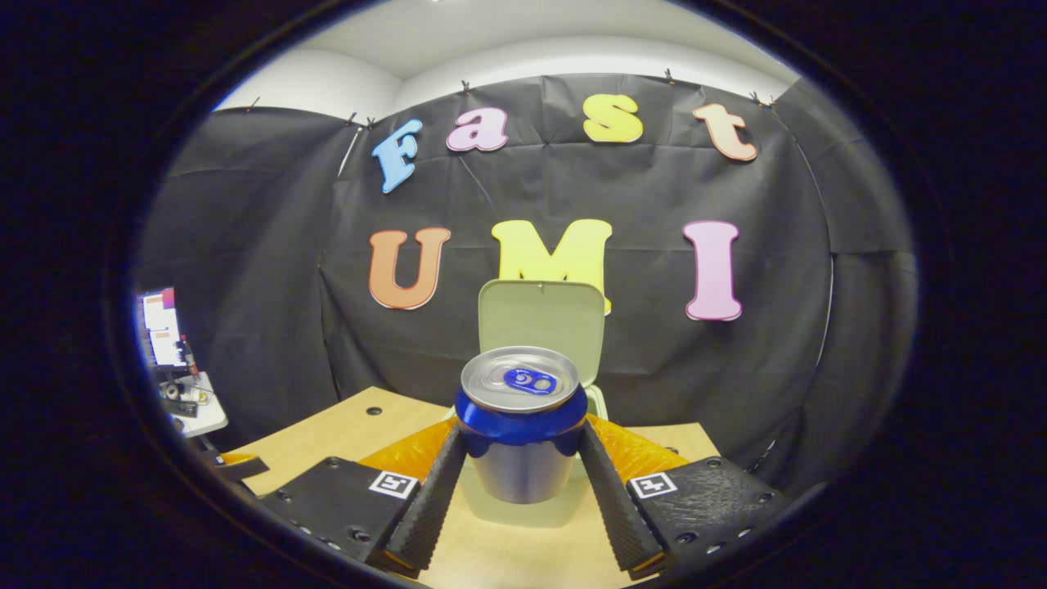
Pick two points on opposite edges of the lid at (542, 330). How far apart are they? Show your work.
Physical size ≈ 19.5 cm
Opposite edges: (478, 325), (602, 335)
Size in pixels = √((602 − 478)² + (335 − 325)²) = 124 px
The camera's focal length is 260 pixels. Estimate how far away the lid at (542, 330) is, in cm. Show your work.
Distance from the camera = focal length × physical size / size in pixels = 260 × 19.5 / 124 = 40.9 cm
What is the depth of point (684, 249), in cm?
59.4
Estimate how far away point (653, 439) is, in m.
0.581
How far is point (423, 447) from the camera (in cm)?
9.3
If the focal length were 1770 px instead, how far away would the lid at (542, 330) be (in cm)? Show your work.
Distance from the camera = focal length × physical size / size in pixels = 1770 × 19.5 / 124 = 278.3 cm
